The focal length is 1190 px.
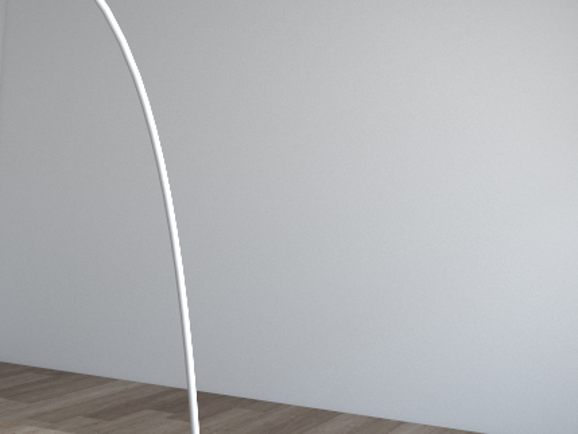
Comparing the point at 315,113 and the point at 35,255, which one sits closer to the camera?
the point at 315,113

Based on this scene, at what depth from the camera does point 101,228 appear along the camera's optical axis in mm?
8294

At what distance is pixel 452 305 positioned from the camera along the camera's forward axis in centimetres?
747

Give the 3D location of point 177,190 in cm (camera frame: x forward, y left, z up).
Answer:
(810, 77, 18)

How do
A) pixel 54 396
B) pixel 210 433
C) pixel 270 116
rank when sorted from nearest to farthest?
1. pixel 210 433
2. pixel 54 396
3. pixel 270 116

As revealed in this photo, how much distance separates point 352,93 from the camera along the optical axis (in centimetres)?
769

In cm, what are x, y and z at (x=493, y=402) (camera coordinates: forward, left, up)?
(738, -124, -113)

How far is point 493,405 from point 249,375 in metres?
1.60

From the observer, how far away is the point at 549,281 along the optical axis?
7272 mm

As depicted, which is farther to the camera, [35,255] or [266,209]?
[35,255]

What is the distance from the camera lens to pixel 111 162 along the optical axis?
8.27 meters

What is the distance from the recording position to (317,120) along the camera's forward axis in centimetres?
777

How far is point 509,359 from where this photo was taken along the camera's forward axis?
7351 millimetres

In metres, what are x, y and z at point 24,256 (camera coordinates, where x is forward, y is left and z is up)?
(8.51, 1.91, -0.29)

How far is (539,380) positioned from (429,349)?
27.0 inches

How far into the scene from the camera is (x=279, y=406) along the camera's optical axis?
7.73 metres

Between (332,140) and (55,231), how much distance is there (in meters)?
2.14

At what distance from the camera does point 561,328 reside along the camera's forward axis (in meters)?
7.25

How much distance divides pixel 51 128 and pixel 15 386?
6.25ft

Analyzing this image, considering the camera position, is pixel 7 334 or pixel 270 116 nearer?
pixel 270 116

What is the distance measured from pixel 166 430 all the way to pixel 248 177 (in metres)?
1.96

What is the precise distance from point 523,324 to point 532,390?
40 cm

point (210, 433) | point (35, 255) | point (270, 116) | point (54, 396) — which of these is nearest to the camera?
point (210, 433)
